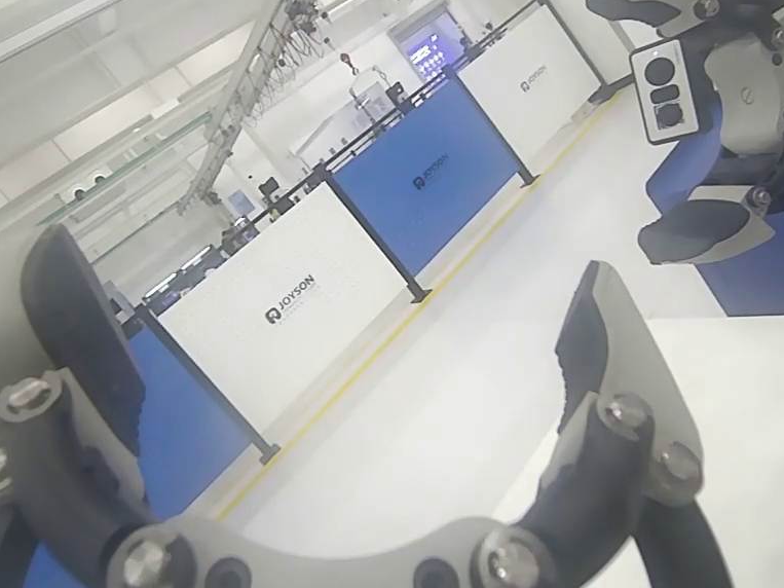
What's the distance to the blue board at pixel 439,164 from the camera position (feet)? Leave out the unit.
10

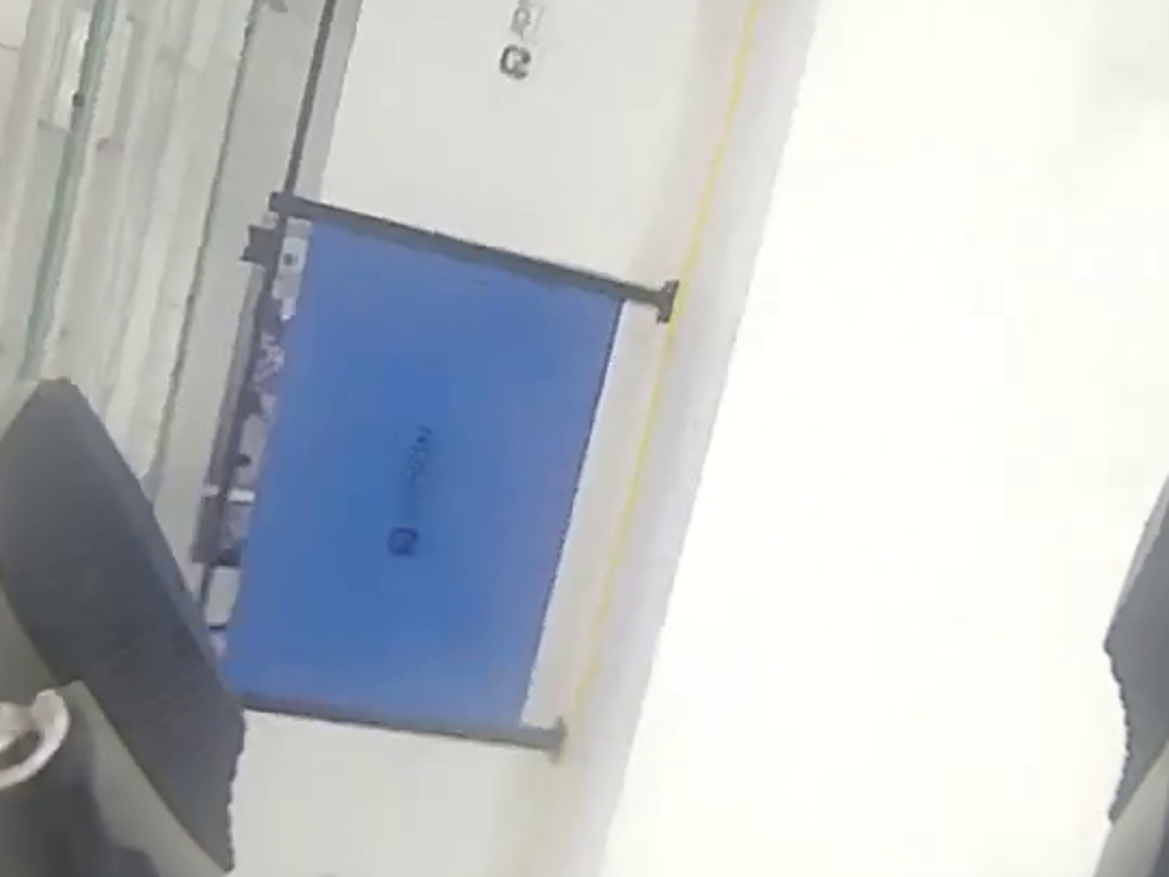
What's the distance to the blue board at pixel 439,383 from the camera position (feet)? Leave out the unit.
9

